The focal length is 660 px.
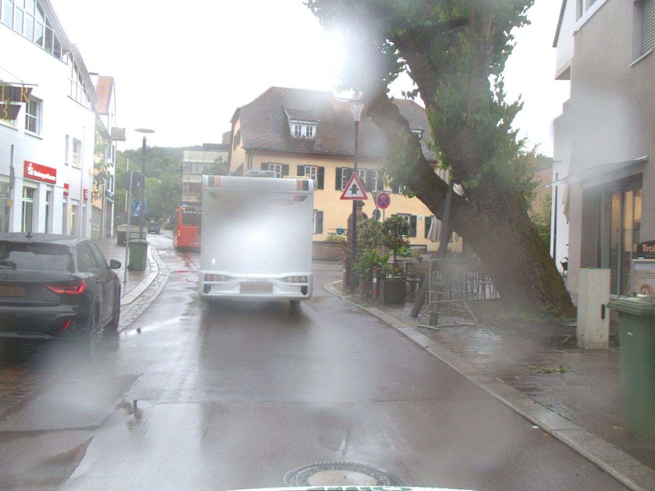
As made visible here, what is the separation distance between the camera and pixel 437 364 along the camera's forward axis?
8.27m

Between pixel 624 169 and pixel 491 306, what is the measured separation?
5.64 metres

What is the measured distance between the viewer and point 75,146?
40.7m

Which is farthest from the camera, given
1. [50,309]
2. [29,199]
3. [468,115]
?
[29,199]

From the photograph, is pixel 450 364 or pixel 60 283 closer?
pixel 60 283

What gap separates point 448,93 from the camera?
10.4m

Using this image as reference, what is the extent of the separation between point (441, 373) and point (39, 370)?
459cm

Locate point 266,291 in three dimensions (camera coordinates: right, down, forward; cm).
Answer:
(-117, 84, 1267)

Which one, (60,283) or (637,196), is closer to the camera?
(60,283)

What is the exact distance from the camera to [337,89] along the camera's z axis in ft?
46.1

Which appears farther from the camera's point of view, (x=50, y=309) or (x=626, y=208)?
(x=626, y=208)

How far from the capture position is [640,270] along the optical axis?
933cm

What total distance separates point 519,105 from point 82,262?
6759 millimetres

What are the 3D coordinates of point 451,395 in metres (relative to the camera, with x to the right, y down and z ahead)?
(1.25, 1.44, 6.67)

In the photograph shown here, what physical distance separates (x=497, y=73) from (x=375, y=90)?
3.63 metres

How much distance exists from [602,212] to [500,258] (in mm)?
7734

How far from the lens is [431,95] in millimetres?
11123

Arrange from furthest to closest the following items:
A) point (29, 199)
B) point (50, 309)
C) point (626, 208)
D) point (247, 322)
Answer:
point (29, 199)
point (626, 208)
point (247, 322)
point (50, 309)

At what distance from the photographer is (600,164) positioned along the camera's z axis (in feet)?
55.6

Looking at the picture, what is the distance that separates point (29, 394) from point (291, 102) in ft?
153

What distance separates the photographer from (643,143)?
1425cm

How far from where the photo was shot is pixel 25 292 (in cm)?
750

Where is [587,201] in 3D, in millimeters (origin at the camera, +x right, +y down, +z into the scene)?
(7091, -1157, 18050)
